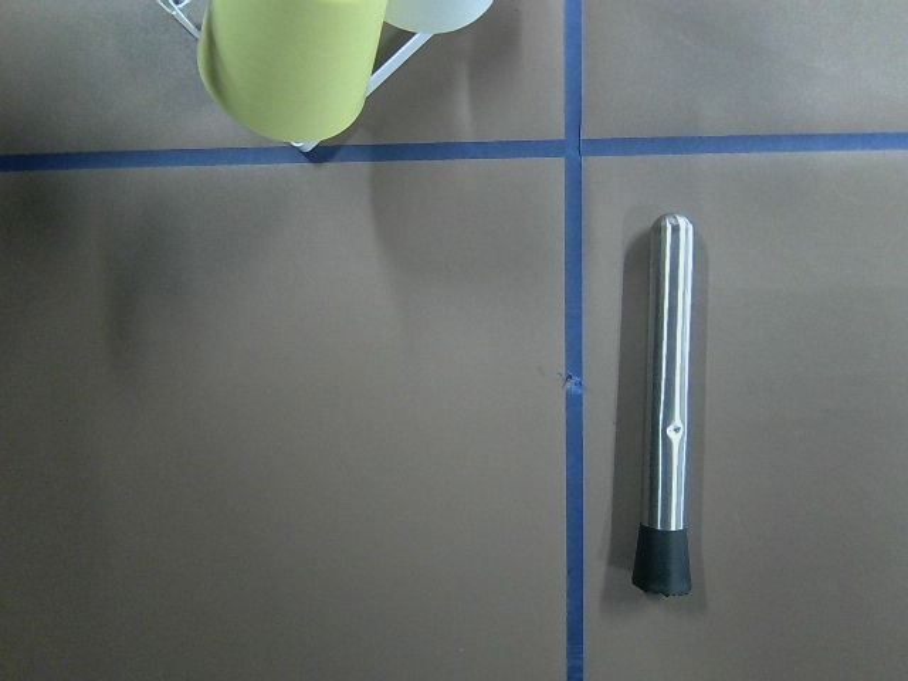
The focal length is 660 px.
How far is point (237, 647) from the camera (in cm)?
39.5
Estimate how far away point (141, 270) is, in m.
0.388
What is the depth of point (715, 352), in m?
0.376
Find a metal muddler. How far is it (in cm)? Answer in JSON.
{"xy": [663, 561], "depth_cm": 36.0}
